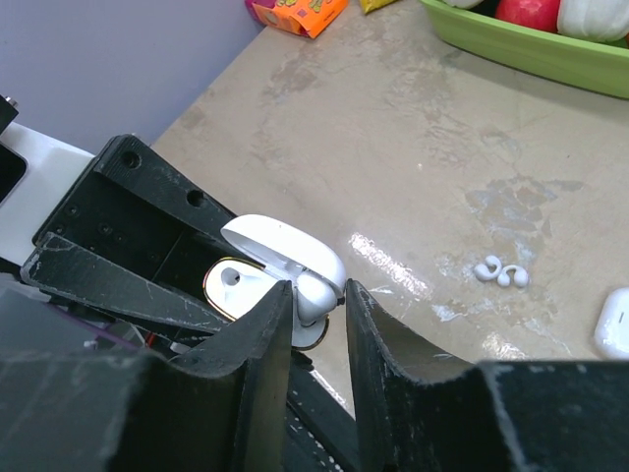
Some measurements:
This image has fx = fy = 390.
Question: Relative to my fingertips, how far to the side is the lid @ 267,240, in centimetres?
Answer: It's 1.9 centimetres left.

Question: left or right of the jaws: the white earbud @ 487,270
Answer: Going by the photo, right.

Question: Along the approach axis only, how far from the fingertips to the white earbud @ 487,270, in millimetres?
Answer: 144 millimetres forward.

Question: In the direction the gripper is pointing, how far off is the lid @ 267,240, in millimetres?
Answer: Still 10 millimetres.

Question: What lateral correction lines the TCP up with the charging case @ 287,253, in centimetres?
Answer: Should be 1.1 centimetres left.

